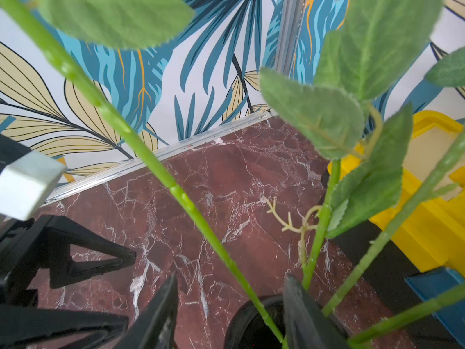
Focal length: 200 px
How much lateral travel brings the tool tip in line with the yellow toolbox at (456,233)?
About 20.4cm to the right.
How far does the hand have to reach forward to get level with the yellow toolbox?
That'd be 7.4cm.
